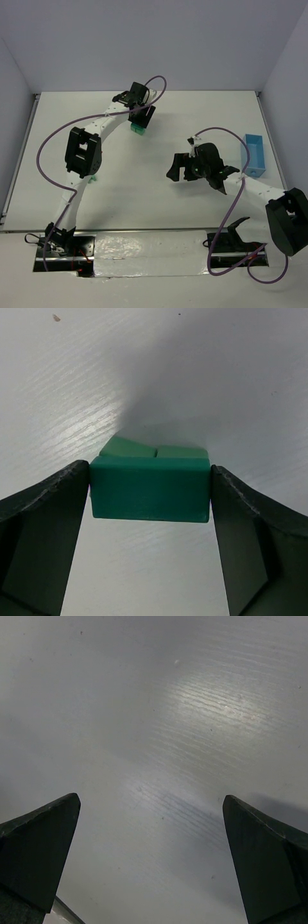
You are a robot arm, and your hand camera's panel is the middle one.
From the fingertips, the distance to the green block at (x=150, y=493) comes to 12 mm.
